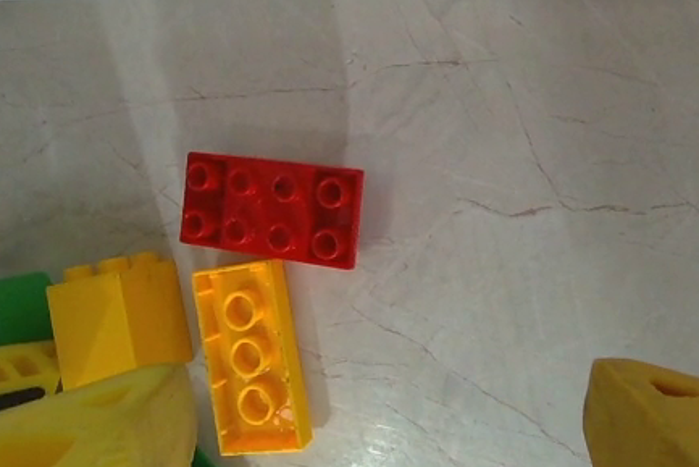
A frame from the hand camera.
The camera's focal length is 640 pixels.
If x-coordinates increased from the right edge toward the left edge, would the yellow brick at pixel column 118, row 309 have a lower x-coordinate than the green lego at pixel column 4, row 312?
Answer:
yes
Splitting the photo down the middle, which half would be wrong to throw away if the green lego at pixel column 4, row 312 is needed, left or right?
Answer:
left
